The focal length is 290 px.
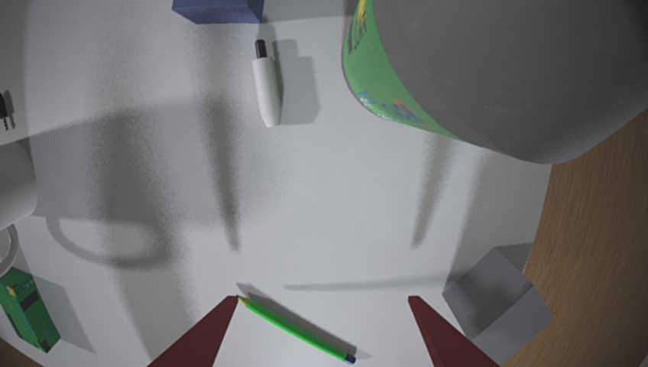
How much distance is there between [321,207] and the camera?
169 mm

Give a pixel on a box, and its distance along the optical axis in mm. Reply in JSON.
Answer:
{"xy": [27, 310], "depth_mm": 171}

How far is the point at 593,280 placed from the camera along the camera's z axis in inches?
41.71

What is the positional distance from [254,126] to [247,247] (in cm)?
7.5

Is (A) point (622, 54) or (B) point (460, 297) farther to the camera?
(B) point (460, 297)

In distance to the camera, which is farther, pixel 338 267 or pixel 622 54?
pixel 338 267

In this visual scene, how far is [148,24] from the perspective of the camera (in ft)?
0.447

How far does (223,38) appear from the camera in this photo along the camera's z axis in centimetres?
14.1

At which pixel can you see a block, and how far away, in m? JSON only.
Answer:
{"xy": [497, 306], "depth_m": 0.141}

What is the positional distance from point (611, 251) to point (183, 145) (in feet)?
6.336

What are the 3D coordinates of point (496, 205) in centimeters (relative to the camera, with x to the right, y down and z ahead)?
(11.5, 1.5, 17.0)

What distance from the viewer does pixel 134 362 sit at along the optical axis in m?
0.213

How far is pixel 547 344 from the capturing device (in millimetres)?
1172

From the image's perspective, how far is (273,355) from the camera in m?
0.203

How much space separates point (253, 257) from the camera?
0.177 meters

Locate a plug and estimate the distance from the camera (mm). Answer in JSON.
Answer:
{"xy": [267, 86], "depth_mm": 139}

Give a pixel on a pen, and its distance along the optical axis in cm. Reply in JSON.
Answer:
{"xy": [296, 330], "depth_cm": 18.7}

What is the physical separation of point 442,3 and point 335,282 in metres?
0.175

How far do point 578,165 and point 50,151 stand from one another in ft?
4.824

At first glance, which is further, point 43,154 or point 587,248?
point 587,248

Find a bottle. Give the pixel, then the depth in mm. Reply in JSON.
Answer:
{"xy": [503, 70], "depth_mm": 33}

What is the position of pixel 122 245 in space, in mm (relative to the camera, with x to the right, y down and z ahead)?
(-149, 46, 175)
